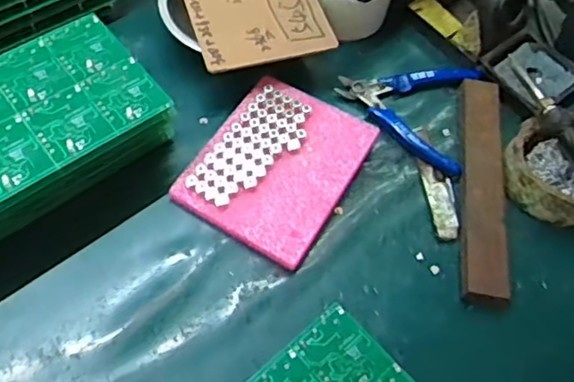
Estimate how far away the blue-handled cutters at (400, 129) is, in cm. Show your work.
Edge pixels: (338, 78), (486, 78)
True span: about 12.5 cm
Apparent span = 486 - 338 = 148 px
Focal length: about 610 px
Depth = focal length * true span / apparent span = 610 * 12.5 / 148 = 51.5 cm
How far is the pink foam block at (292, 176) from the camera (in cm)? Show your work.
Edge pixels: (315, 98), (230, 236)
True span: about 12.6 cm
Apparent span = sqrt((315 - 230)^2 + (236 - 98)^2) = 162 px
Depth = focal length * true span / apparent span = 610 * 12.6 / 162 = 47.4 cm
